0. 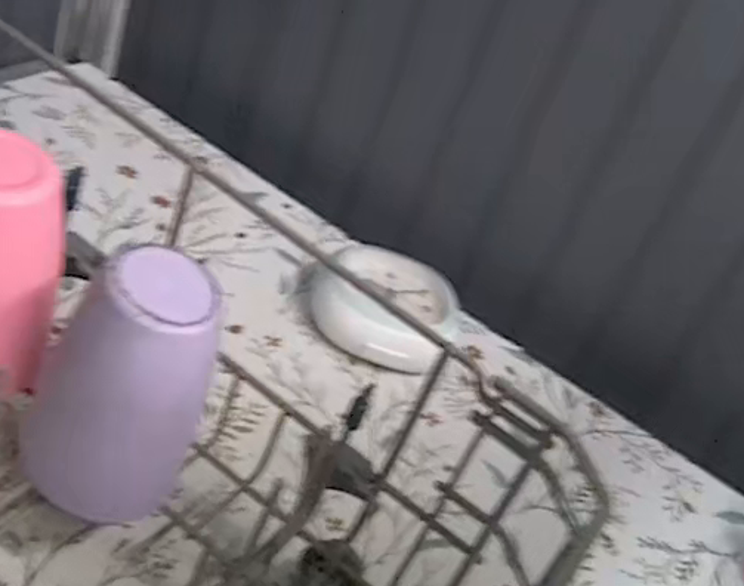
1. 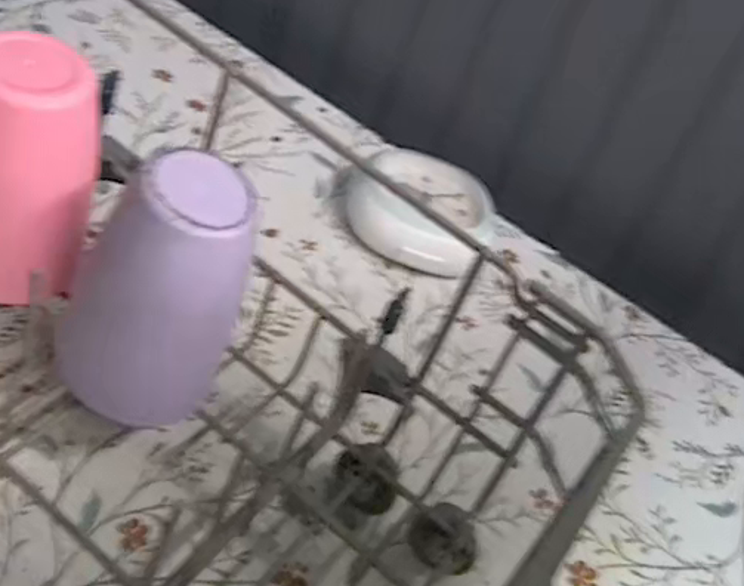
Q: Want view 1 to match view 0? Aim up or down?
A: up
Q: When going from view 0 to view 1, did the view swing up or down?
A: down
